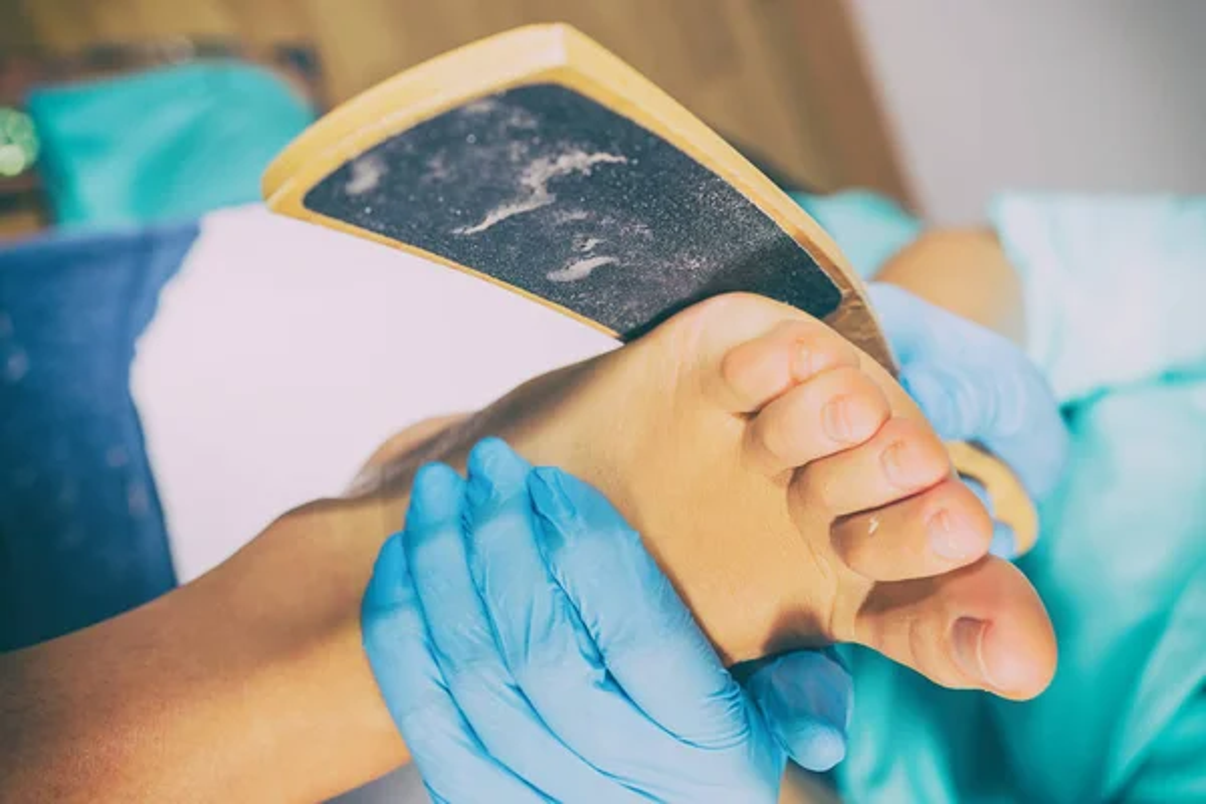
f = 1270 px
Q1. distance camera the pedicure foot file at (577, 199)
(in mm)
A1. The depth of the pedicure foot file at (577, 199) is 359 mm.

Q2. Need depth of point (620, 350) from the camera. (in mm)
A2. From the look of it, point (620, 350) is 450 mm from the camera.

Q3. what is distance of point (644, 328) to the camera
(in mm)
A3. Relative to the camera, point (644, 328) sits at a depth of 440 mm.

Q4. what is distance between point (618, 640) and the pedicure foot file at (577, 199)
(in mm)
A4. Taking depth into account, point (618, 640) and the pedicure foot file at (577, 199) are 150 mm apart.

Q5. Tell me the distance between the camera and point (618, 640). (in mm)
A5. Point (618, 640) appears at a camera distance of 420 mm.

